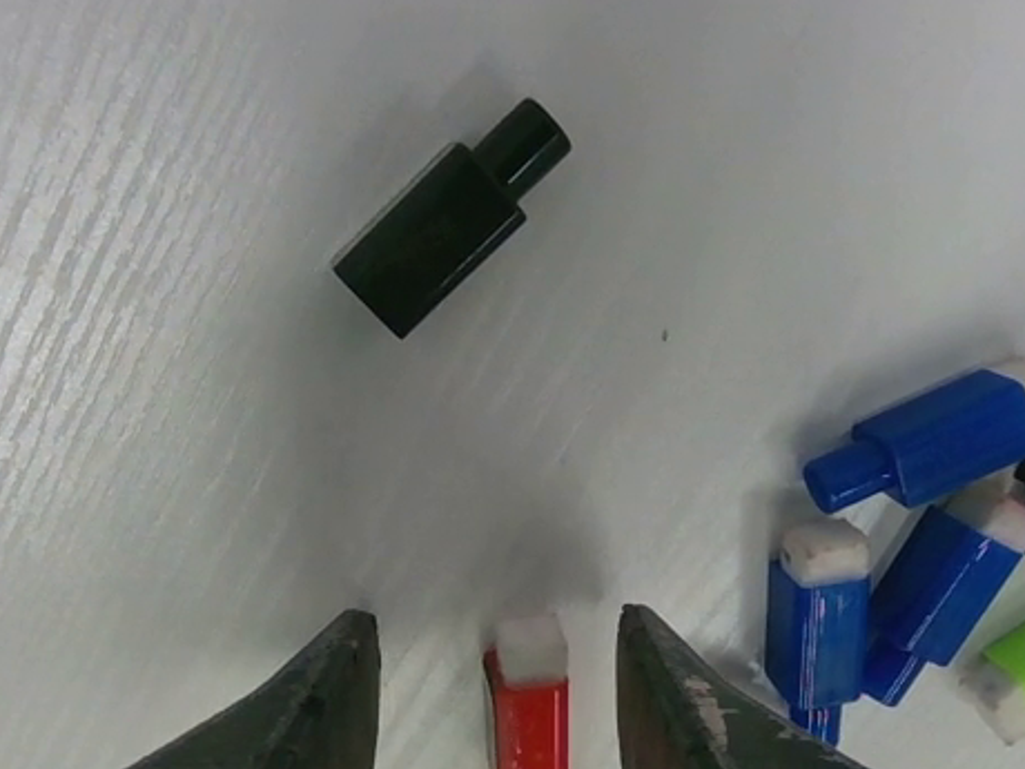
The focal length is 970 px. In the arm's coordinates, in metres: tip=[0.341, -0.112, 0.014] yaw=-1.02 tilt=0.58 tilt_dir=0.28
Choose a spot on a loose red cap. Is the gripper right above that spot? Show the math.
Loose red cap: pixel (529, 738)
Spot straight below the gripper: (490, 613)
Gap right in the image ~ 0.004 m
Gap up in the image ~ -0.017 m
Image right, in the arm's axes = (cos(yaw), sin(yaw)) = (cos(-1.02), sin(-1.02)) = (0.523, -0.852)
Image up, in the arm's axes = (-sin(yaw), cos(yaw)) = (0.852, 0.523)
Move = gap right * image right + gap up * image up = 0.004 * (0.523, -0.852) + (-0.017) * (0.852, 0.523) = (-0.012, -0.012) m
Goal = tip + move = (0.341, -0.112) + (-0.012, -0.012) = (0.329, -0.124) m
Distance to move = sqrt((-0.012)**2 + (-0.012)**2) = 0.017 m
Lined up (within 0.02 m)? 0.017 < 0.02, so yes
